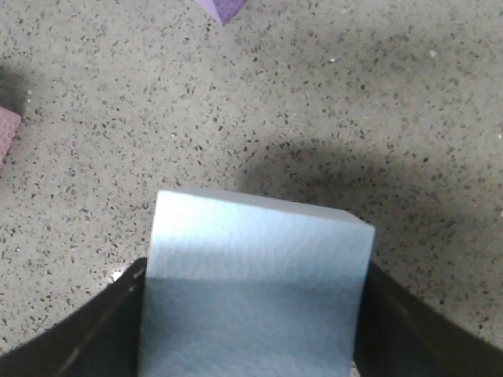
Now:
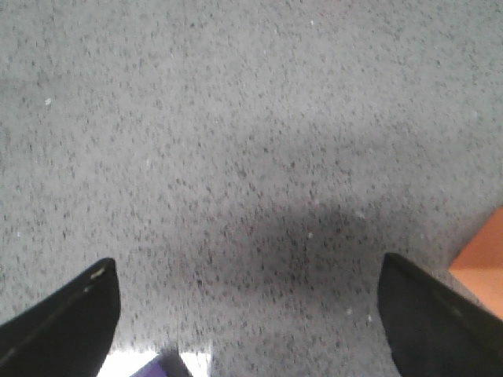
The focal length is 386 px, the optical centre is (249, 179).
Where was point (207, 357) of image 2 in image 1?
out of view
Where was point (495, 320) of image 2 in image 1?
on the gripper
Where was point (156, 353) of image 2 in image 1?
out of view
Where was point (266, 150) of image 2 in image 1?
out of view
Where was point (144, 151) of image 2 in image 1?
out of view
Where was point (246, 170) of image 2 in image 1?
out of view
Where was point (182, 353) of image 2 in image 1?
out of view
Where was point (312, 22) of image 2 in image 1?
out of view
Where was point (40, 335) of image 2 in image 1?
on the gripper
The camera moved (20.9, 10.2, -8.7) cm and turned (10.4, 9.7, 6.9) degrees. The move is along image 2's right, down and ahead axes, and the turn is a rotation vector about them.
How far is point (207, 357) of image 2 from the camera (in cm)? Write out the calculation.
In image 1: out of view, so can't triangulate
Depth ≈ 24.4 cm
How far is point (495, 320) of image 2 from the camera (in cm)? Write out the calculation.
In image 1: it moves with the camera, so can't triangulate
Depth ≈ 8.1 cm
